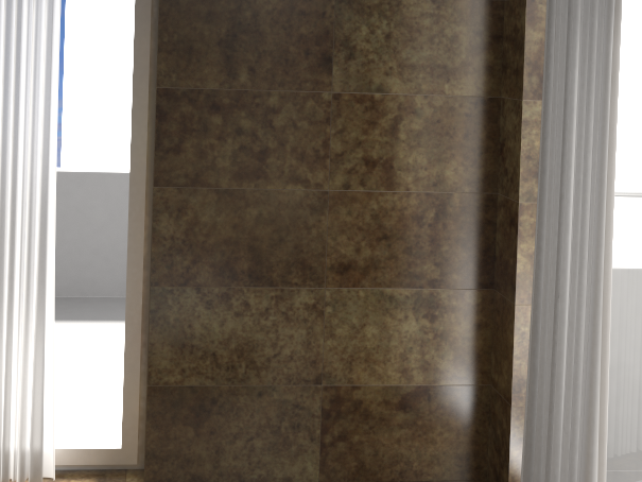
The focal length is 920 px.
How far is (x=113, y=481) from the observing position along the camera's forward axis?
11.4ft

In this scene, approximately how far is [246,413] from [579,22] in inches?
71.2

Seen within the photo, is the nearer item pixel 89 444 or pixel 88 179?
pixel 89 444

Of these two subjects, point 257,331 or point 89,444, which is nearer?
point 257,331

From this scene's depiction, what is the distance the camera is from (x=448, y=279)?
3.52m

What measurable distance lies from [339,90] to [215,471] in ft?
4.75

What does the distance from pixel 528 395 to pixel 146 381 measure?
1312mm

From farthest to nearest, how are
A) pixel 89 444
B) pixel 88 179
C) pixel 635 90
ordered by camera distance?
1. pixel 88 179
2. pixel 89 444
3. pixel 635 90

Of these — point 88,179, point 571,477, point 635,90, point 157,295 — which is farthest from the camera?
point 88,179

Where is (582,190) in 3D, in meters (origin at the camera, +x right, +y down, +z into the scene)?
(0.75, -0.15, 2.74)

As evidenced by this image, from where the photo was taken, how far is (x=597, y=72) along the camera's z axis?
2592mm

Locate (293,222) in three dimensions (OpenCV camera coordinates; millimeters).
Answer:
(-101, -70, 3379)

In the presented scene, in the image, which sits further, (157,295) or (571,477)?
(157,295)

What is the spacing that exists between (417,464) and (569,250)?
1.18 meters

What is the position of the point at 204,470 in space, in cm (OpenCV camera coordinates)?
(-43, 81, 351)

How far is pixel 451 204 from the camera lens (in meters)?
3.47

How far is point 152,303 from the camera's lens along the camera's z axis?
3.35 meters

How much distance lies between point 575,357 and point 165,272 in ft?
4.60

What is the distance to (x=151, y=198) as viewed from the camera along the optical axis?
339 centimetres

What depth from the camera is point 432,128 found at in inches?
134

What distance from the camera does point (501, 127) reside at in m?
3.43

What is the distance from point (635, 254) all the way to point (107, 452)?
2.01m

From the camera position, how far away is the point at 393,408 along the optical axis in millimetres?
3586
